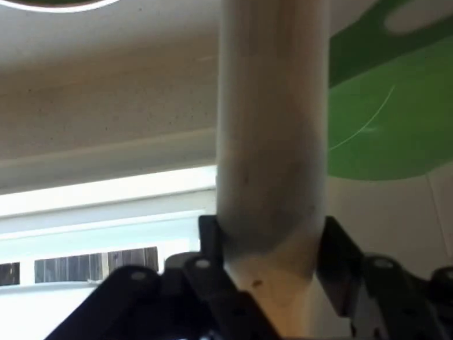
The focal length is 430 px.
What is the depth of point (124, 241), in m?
0.678
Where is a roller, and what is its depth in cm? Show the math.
Position in the image: (273, 111)
Edge pixels: (216, 158), (326, 160)
Apparent size = sqrt((326 - 216)^2 + (160 - 158)^2) = 110 px
True size ≈ 3.7 cm
Distance = focal length * true size / apparent size = 430 * 3.7 / 110 = 14.5 cm
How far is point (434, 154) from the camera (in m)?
0.323
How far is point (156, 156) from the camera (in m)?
0.580
